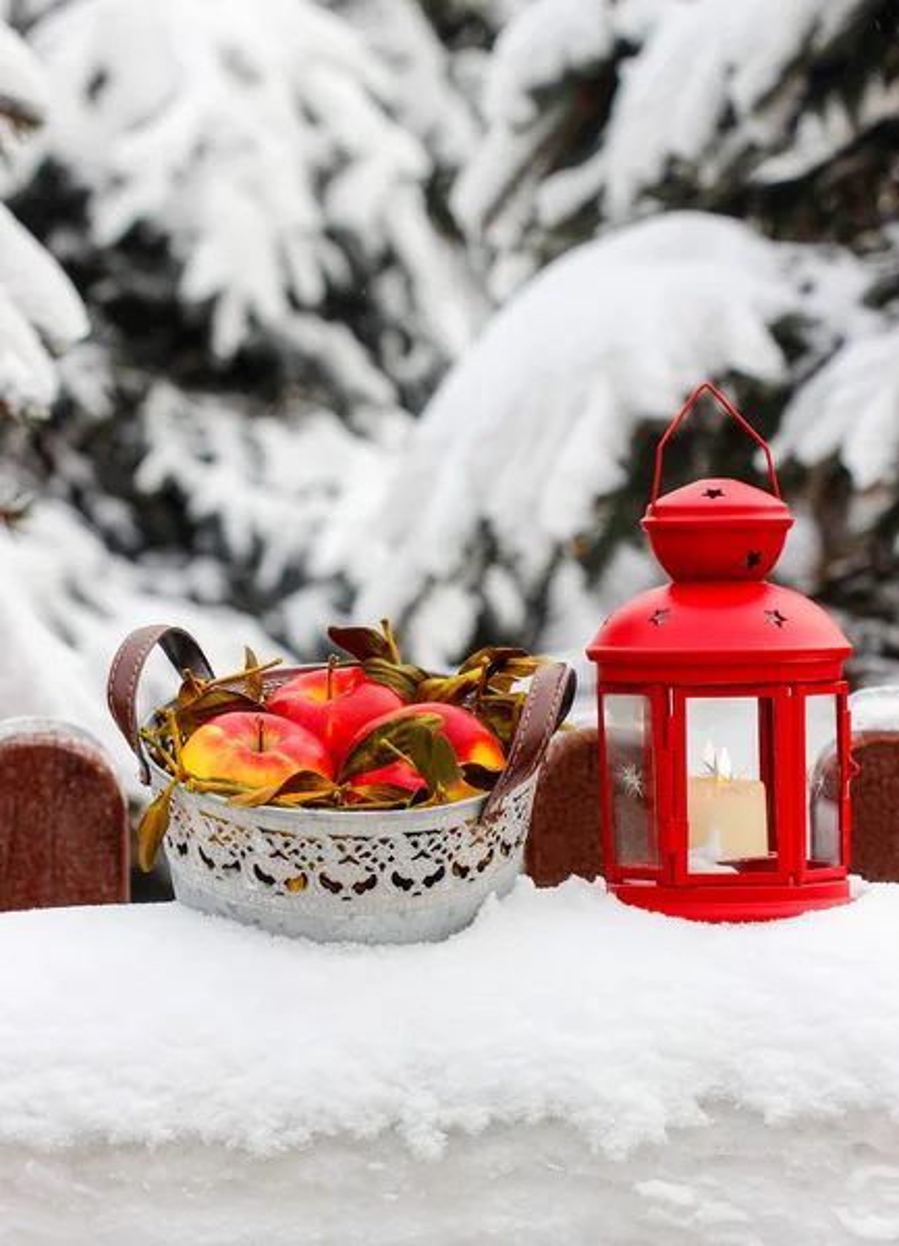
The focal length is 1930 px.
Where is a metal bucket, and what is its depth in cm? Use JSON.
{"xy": [343, 844], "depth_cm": 85.2}
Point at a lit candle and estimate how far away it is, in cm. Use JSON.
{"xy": [727, 810], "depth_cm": 94.7}
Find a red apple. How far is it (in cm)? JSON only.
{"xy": [455, 734], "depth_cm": 89.1}
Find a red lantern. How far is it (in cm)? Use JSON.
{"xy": [721, 717], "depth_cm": 94.9}
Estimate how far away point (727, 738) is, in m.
0.954
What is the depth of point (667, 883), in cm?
93.2
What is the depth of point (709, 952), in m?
0.885
